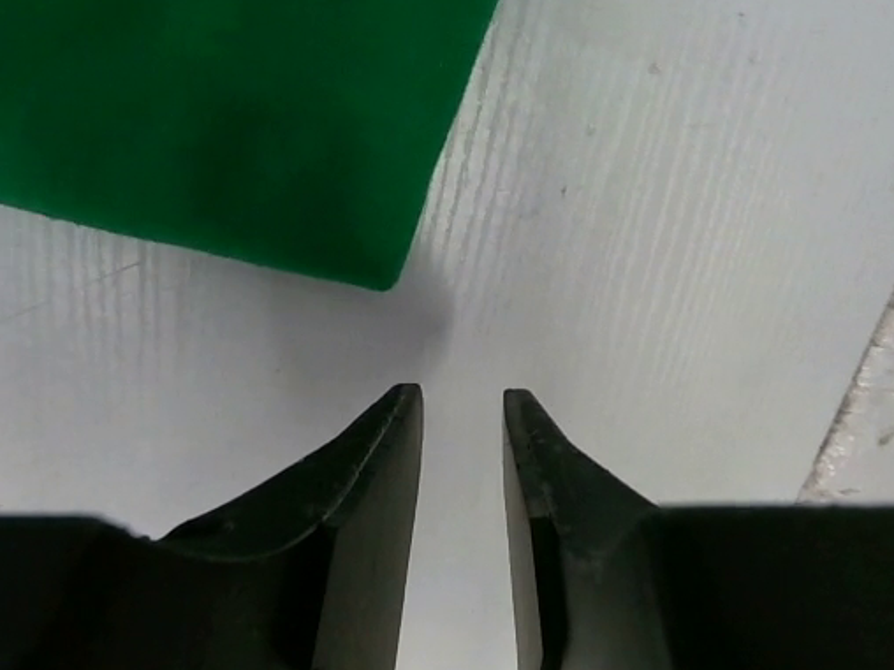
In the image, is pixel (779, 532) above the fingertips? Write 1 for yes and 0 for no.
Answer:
0
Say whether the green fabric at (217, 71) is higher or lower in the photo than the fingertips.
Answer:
higher
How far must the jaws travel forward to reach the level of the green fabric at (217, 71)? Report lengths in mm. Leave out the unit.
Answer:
40
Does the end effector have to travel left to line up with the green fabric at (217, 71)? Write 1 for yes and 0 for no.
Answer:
1
